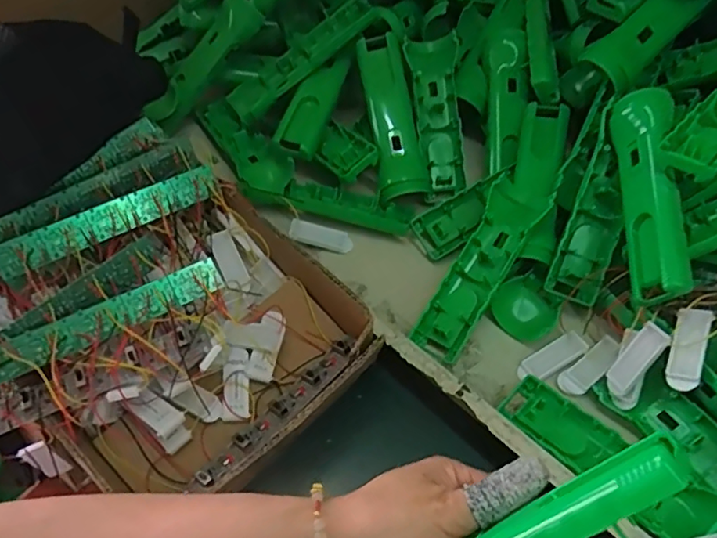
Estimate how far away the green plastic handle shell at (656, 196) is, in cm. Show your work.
Edges: (638, 90), (660, 302)
Physical size ≈ 15.6 cm
Size in the image = √((660 - 638)² + (302 - 90)²) = 213 px
Focal length ≈ 580 px
Depth = focal length × physical size / size in the image = 580 × 15.6 / 213 = 42.5 cm
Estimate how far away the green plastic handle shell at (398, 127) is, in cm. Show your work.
Edges: (374, 37), (406, 195)
Physical size ≈ 15.2 cm
Size in the image = √((406 - 374)² + (195 - 37)²) = 161 px
Depth = focal length × physical size / size in the image = 580 × 15.2 / 161 = 54.8 cm
